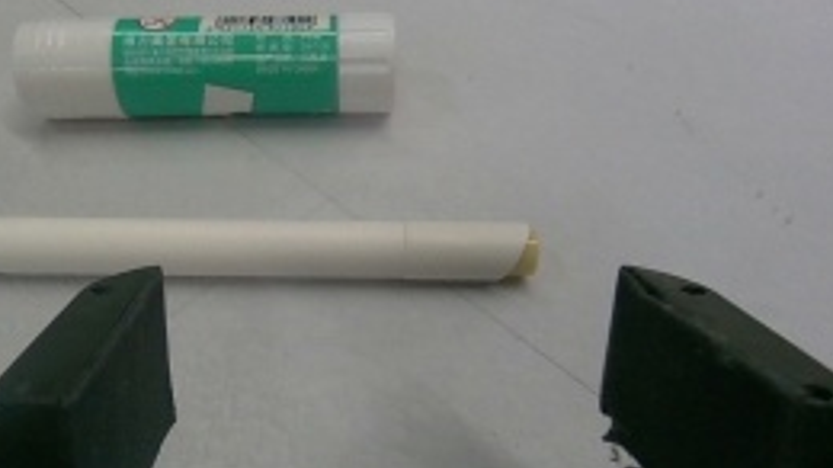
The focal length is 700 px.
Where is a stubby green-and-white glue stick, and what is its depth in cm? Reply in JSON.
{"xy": [203, 65], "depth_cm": 17.5}
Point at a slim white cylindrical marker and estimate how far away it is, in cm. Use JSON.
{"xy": [200, 248], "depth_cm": 15.4}
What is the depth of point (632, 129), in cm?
18.5
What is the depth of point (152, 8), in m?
0.23
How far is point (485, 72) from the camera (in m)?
0.20
